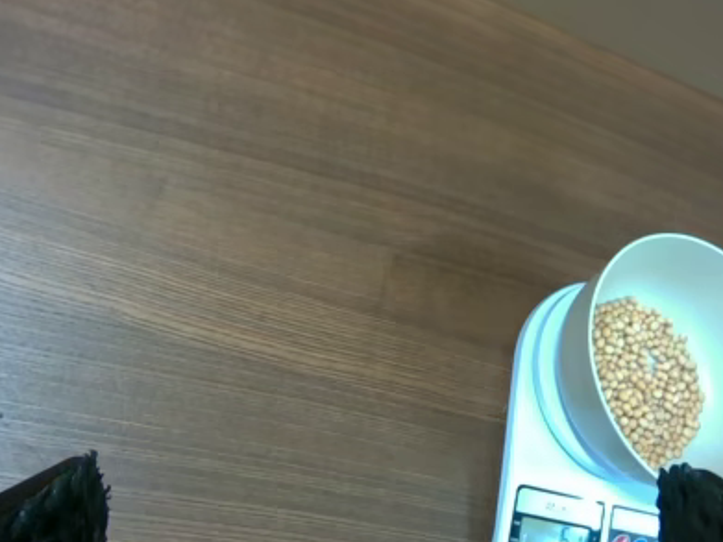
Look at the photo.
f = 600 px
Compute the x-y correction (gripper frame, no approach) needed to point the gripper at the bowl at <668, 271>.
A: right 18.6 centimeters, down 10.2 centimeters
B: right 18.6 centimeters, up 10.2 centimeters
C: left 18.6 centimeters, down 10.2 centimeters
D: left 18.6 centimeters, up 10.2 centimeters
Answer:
A: right 18.6 centimeters, down 10.2 centimeters
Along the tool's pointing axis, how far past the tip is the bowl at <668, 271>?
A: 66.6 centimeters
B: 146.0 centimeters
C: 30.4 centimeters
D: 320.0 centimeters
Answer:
C: 30.4 centimeters
